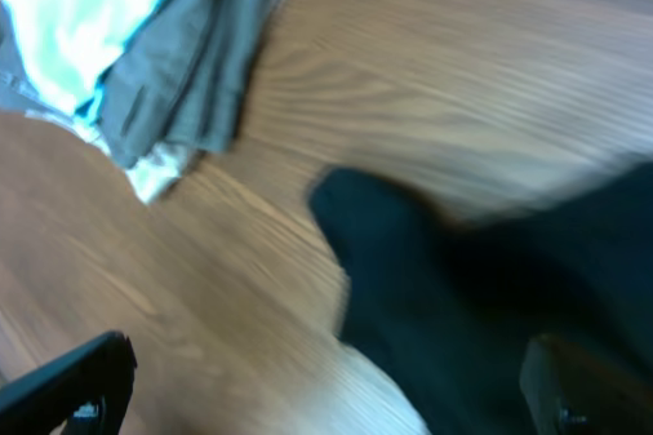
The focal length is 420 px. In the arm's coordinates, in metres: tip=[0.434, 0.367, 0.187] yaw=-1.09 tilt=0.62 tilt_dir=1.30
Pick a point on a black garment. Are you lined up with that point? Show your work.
Black garment: pixel (613, 269)
Spot straight below the gripper: (470, 250)
Error right in the image ≈ 0.078 m
Error up in the image ≈ -0.004 m
Image right, in the arm's axes = (cos(yaw), sin(yaw)) = (cos(-1.09), sin(-1.09)) = (0.462, -0.887)
Image up, in the arm's axes = (-sin(yaw), cos(yaw)) = (0.887, 0.462)
Move = error right · image right + error up · image up = 0.078 · (0.462, -0.887) + (-0.004) · (0.887, 0.462) = (0.032, -0.071) m
Target = tip + move = (0.434, 0.367) + (0.032, -0.071) = (0.466, 0.296) m
Length of the move = √(0.032² + (-0.071)²) = 0.078 m
Lined up (within 0.02 m)? 0.078 ≥ 0.02, so no
